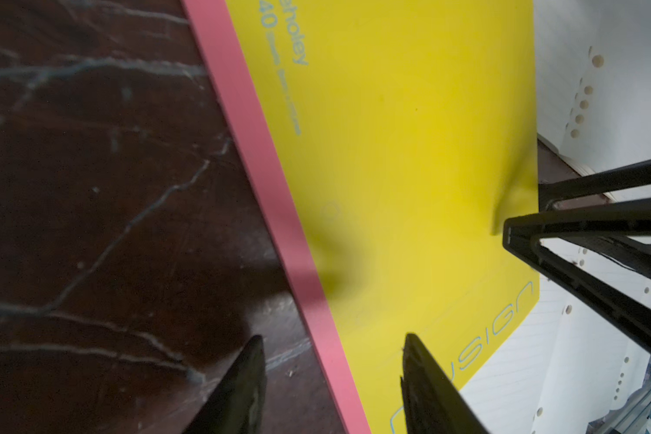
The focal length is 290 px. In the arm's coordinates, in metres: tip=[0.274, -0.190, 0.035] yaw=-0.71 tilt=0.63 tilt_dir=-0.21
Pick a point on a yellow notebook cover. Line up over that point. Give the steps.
Yellow notebook cover: pixel (364, 33)
Where the gripper would land: (307, 316)
Gap right in the image ≈ 0.021 m
Gap up in the image ≈ 0.095 m
Image right, in the arm's axes = (cos(yaw), sin(yaw)) = (cos(-0.71), sin(-0.71)) = (0.758, -0.652)
Image up, in the arm's axes = (-sin(yaw), cos(yaw)) = (0.652, 0.758)
Move = gap right × image right + gap up × image up = 0.021 × (0.758, -0.652) + 0.095 × (0.652, 0.758) = (0.078, 0.058) m
Goal = tip + move = (0.274, -0.190) + (0.078, 0.058) = (0.352, -0.132) m
Distance to move = √(0.078² + 0.058²) = 0.097 m
Lined up already (within 0.02 m)? 0.097 ≥ 0.02, so no
